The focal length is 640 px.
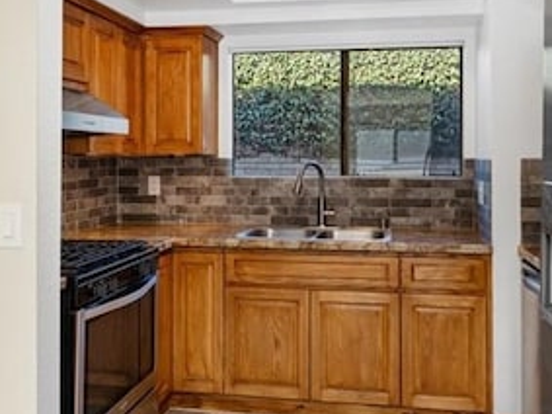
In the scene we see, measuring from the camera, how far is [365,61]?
405 cm

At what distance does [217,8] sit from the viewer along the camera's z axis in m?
3.60

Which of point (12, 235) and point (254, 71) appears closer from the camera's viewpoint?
point (12, 235)

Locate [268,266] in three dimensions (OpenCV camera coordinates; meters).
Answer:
(-0.04, 0.30, 3.41)

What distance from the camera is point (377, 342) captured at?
3321 millimetres

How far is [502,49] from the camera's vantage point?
10.2ft

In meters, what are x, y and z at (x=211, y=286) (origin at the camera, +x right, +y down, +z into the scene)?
(-0.34, 0.41, 3.49)

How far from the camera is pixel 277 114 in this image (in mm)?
4188

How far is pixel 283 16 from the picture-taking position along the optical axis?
357cm

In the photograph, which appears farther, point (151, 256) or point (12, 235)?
point (151, 256)

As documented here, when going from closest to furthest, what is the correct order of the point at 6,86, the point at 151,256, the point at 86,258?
the point at 6,86
the point at 86,258
the point at 151,256

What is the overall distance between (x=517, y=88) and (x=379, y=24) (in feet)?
3.14

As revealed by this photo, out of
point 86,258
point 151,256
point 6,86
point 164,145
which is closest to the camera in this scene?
point 6,86

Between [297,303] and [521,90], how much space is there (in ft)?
5.14

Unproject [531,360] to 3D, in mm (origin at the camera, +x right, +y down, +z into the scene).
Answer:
(1166, 691, 2960)

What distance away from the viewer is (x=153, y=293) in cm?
313

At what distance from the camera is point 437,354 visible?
3259 millimetres

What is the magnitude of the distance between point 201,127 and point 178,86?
11.0 inches

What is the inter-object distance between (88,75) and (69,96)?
434 millimetres

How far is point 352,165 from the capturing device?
408cm

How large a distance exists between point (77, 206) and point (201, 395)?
4.27 feet

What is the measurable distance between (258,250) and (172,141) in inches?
36.7

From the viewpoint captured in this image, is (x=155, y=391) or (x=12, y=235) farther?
(x=155, y=391)
